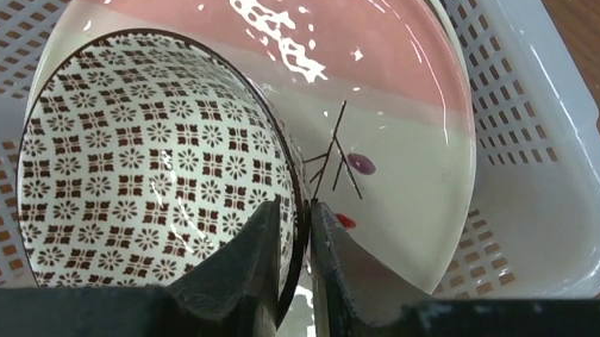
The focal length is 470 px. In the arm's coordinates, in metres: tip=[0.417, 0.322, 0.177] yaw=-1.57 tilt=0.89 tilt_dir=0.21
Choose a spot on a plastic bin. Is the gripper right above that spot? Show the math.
Plastic bin: at (549, 224)
Going straight down, the gripper lands at: (327, 193)
Gap right in the image ≈ 0.093 m
Gap up in the image ≈ -0.013 m
Image right, in the arm's axes = (cos(yaw), sin(yaw)) = (cos(-1.57), sin(-1.57)) = (0.001, -1.000)
Image up, in the arm's axes = (-sin(yaw), cos(yaw)) = (1.000, 0.001)
Move = gap right × image right + gap up × image up = 0.093 × (0.001, -1.000) + (-0.013) × (1.000, 0.001) = (-0.013, -0.093) m
New position = tip + move = (0.417, 0.322) + (-0.013, -0.093) = (0.404, 0.229) m
Distance to move = √((-0.013)² + (-0.093)²) = 0.094 m
Lined up (within 0.02 m)? 0.094 ≥ 0.02, so no
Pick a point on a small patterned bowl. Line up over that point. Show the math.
Small patterned bowl: at (152, 151)
Going straight down, the gripper lands at: (327, 193)
Gap right in the image ≈ -0.066 m
Gap up in the image ≈ 0.018 m
Image right, in the arm's axes = (cos(yaw), sin(yaw)) = (cos(-1.57), sin(-1.57)) = (0.001, -1.000)
Image up, in the arm's axes = (-sin(yaw), cos(yaw)) = (1.000, 0.001)
Move = gap right × image right + gap up × image up = -0.066 × (0.001, -1.000) + 0.018 × (1.000, 0.001) = (0.018, 0.066) m
New position = tip + move = (0.417, 0.322) + (0.018, 0.066) = (0.435, 0.388) m
Distance to move = √(0.018² + 0.066²) = 0.068 m
Lined up already (within 0.02 m)? 0.068 ≥ 0.02, so no
